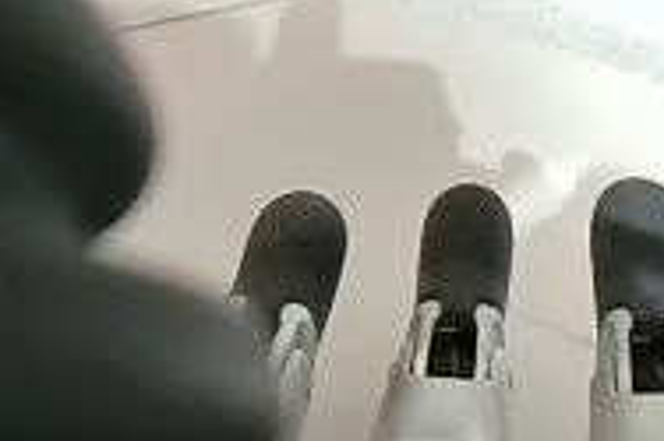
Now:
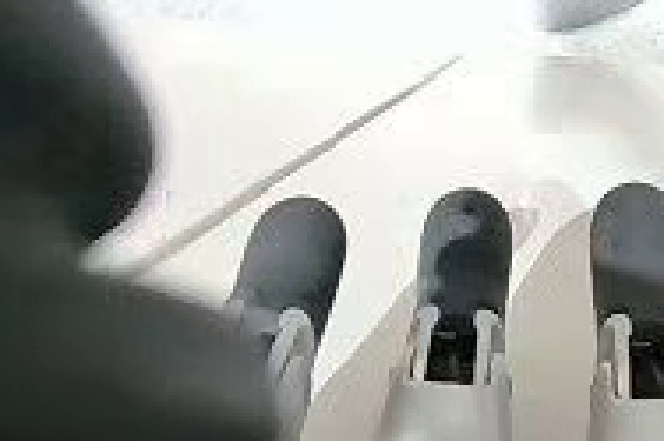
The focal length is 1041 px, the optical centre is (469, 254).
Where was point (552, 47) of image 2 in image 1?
[450, 9]
